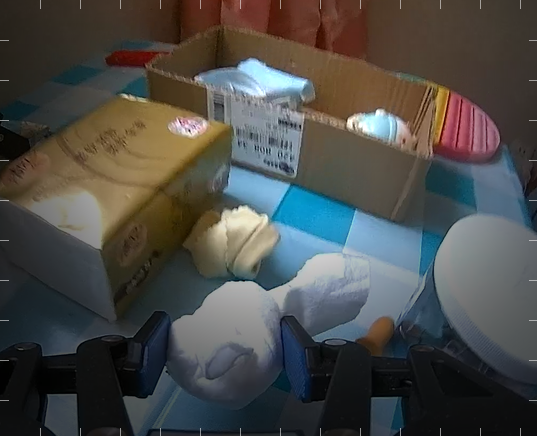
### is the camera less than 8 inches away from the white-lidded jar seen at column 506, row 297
yes

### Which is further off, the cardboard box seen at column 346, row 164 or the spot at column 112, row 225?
the cardboard box seen at column 346, row 164

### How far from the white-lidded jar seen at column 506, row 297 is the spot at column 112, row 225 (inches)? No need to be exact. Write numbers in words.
seven inches

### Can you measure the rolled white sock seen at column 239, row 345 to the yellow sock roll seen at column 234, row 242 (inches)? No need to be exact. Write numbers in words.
four inches

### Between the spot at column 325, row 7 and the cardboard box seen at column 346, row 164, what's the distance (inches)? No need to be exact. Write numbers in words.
twenty-three inches

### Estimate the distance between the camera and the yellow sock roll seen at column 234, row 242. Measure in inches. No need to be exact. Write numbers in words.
eight inches

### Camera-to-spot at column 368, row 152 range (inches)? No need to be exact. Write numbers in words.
ten inches

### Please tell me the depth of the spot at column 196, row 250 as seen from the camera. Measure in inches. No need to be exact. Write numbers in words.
nine inches

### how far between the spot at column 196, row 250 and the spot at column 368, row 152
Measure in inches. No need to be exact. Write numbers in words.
five inches

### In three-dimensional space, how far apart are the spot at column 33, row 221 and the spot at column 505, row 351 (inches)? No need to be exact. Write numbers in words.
nine inches

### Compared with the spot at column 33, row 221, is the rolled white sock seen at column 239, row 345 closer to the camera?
yes

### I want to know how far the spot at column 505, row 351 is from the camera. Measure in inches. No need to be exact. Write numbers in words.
five inches

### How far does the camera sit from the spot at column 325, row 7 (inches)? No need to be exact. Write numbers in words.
twenty-eight inches

